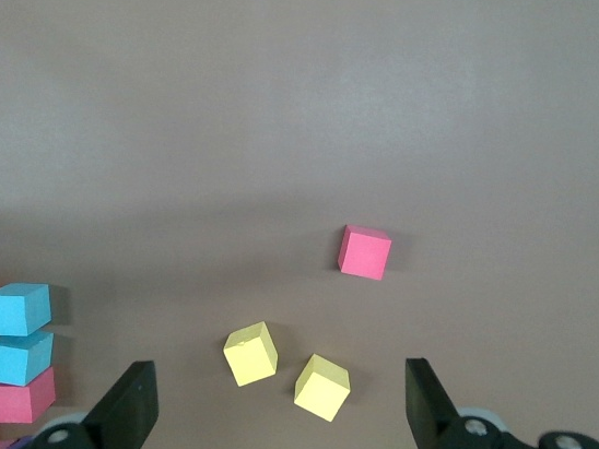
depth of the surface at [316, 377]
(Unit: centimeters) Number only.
63.0

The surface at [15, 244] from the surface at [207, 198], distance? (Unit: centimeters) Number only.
31.2

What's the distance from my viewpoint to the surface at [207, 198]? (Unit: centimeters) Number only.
64.3

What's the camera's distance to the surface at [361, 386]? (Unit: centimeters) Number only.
69.3

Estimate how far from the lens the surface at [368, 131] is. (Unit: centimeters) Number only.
61.9

